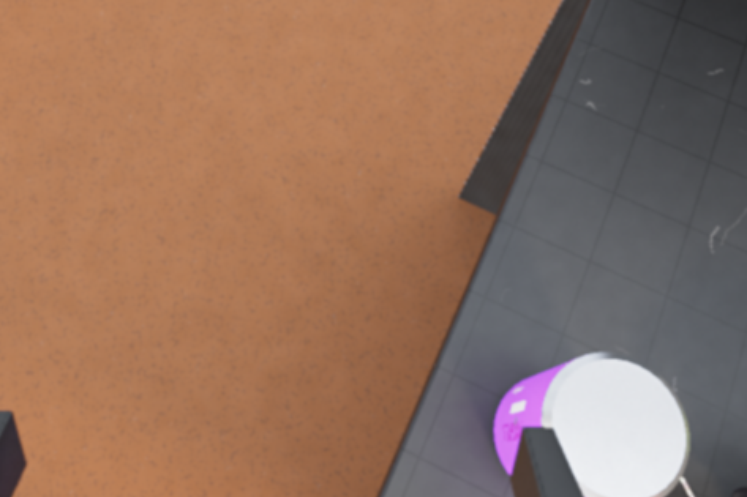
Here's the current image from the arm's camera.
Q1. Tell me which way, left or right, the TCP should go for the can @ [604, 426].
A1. right

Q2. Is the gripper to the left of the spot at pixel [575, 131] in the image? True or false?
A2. True

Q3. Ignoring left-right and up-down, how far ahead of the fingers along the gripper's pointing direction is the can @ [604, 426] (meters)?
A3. 0.150

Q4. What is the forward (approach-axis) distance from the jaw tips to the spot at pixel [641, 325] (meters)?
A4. 0.275

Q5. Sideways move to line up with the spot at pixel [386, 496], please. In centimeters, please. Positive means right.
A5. +3.9

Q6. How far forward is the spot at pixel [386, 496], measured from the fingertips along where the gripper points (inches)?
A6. 7.4

